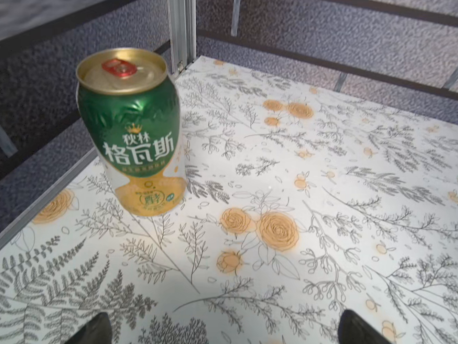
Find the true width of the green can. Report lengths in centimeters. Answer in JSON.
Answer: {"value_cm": 6}
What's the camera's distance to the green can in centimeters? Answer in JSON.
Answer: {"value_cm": 14}
